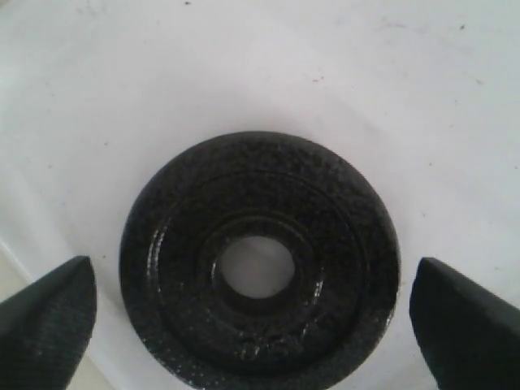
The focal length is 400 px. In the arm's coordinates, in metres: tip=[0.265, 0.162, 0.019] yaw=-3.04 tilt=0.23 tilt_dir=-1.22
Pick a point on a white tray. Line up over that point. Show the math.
White tray: pixel (244, 66)
Going straight down, the gripper lands at: (259, 259)
Error right in the image ≈ -0.007 m
Error up in the image ≈ 0.066 m
Image right, in the arm's axes = (cos(yaw), sin(yaw)) = (cos(-3.04), sin(-3.04)) = (-0.995, -0.101)
Image up, in the arm's axes = (-sin(yaw), cos(yaw)) = (0.101, -0.995)
Move = error right · image right + error up · image up = -0.007 · (-0.995, -0.101) + 0.066 · (0.101, -0.995) = (0.014, -0.065) m
New position = tip + move = (0.265, 0.162) + (0.014, -0.065) = (0.279, 0.097) m
Length of the move = √(0.014² + (-0.065)²) = 0.066 m
Already lined up (within 0.02 m)? 0.066 ≥ 0.02, so no
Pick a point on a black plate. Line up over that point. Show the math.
Black plate: pixel (341, 236)
Going straight down, the gripper lands at: (259, 259)
Error right in the image ≈ 0.026 m
Error up in the image ≈ 0.012 m
Image right, in the arm's axes = (cos(yaw), sin(yaw)) = (cos(-3.04), sin(-3.04)) = (-0.995, -0.101)
Image up, in the arm's axes = (-sin(yaw), cos(yaw)) = (0.101, -0.995)
Move = error right · image right + error up · image up = 0.026 · (-0.995, -0.101) + 0.012 · (0.101, -0.995) = (-0.025, -0.015) m
New position = tip + move = (0.265, 0.162) + (-0.025, -0.015) = (0.240, 0.147) m
Length of the move = √((-0.025)² + (-0.015)²) = 0.029 m
Already lined up (within 0.02 m)? 0.029 ≥ 0.02, so no
